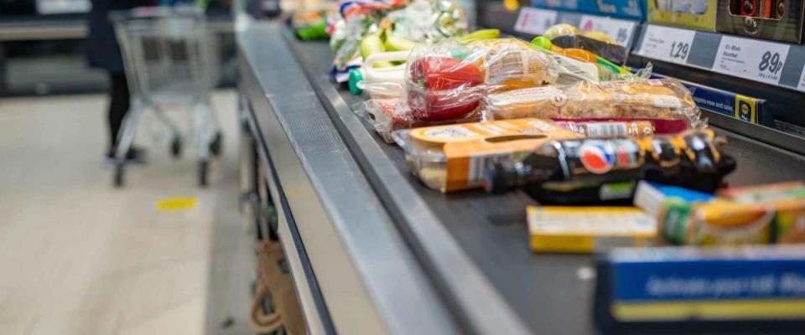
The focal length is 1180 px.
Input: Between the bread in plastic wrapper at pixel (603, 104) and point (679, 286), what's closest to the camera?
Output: Point (679, 286)
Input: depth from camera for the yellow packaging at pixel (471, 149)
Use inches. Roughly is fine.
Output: 58 inches
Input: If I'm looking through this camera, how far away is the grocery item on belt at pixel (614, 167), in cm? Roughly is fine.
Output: 140 centimetres
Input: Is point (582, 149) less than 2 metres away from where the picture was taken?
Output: Yes
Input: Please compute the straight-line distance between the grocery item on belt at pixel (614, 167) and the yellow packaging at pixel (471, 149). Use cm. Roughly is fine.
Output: 18 centimetres
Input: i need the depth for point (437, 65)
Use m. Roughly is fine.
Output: 1.74 metres
